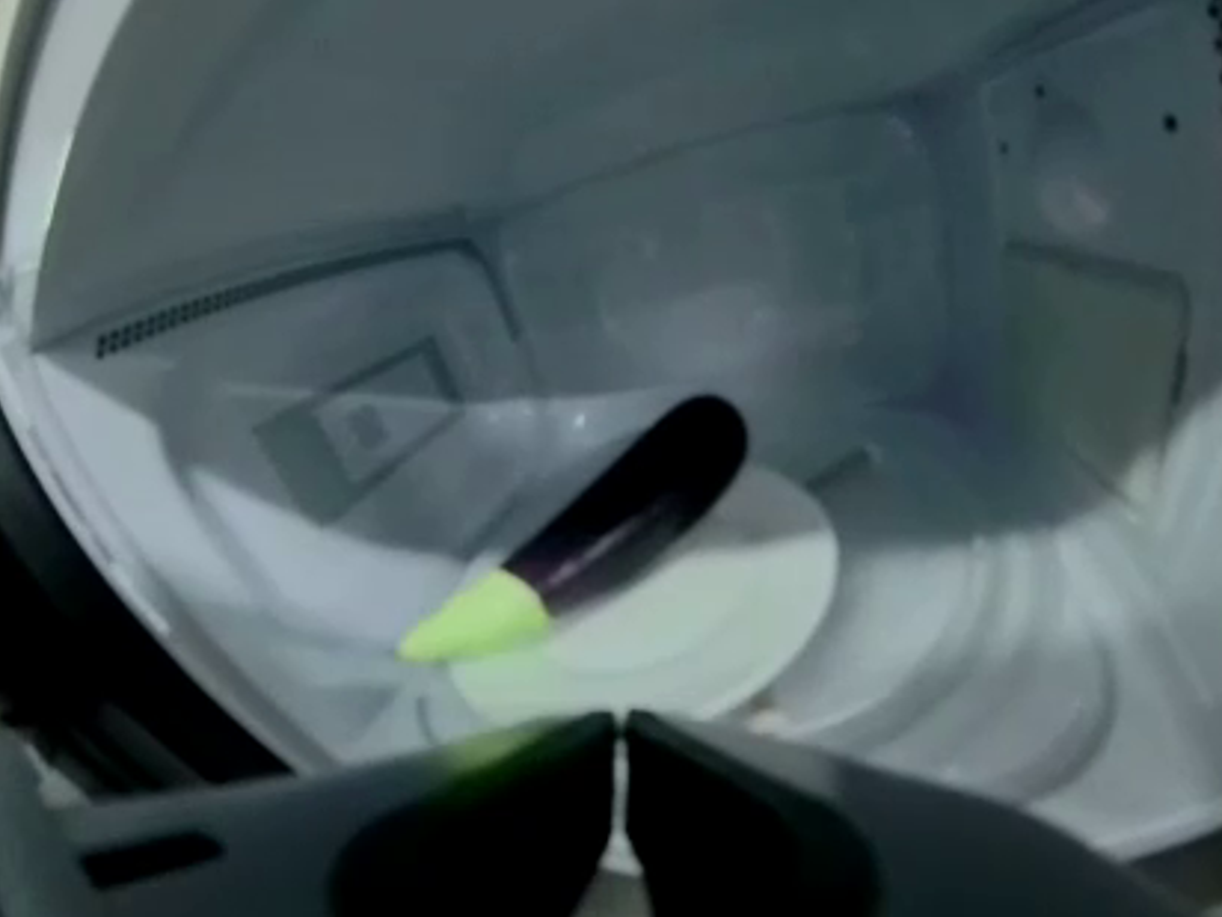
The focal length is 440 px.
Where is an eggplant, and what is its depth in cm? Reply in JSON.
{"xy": [662, 485], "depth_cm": 16.8}
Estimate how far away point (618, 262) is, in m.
0.254
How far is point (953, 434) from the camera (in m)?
0.193
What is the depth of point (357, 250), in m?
0.173
